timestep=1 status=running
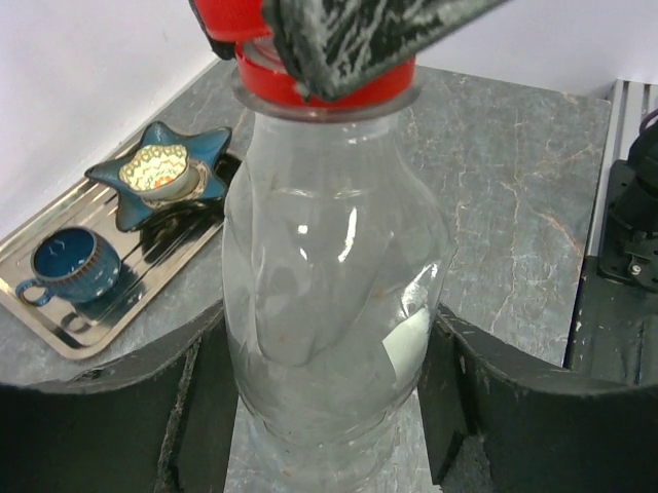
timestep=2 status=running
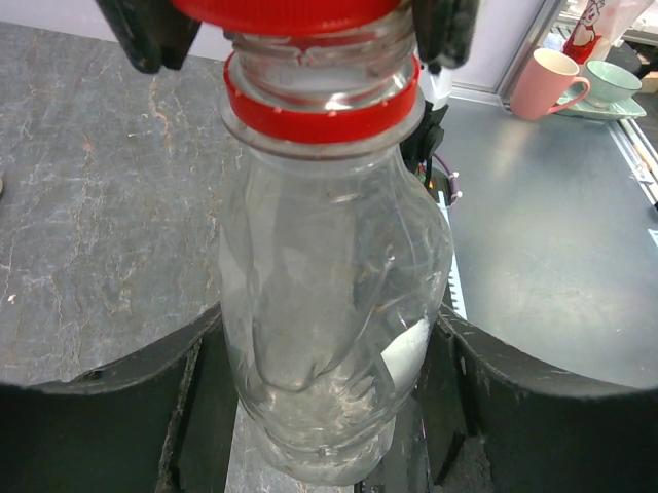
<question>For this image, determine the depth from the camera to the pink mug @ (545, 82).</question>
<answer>693 millimeters</answer>
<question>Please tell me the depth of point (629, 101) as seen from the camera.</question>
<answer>808 millimeters</answer>
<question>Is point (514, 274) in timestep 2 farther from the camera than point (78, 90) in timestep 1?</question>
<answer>no</answer>
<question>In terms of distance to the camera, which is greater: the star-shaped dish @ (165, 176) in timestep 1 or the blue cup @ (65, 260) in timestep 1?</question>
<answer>the star-shaped dish</answer>
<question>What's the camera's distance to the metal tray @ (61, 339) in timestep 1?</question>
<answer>455 millimeters</answer>
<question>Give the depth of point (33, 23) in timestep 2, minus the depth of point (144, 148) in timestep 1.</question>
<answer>107 millimeters</answer>
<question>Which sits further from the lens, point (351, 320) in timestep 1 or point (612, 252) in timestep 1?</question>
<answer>point (612, 252) in timestep 1</answer>
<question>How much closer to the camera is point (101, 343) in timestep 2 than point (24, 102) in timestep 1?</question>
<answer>161 millimeters</answer>
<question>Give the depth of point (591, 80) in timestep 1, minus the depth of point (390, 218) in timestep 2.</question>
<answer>594 millimeters</answer>
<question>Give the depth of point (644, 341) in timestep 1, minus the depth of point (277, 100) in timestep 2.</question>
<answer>340 millimeters</answer>
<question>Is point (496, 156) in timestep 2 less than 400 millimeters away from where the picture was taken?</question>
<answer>no</answer>
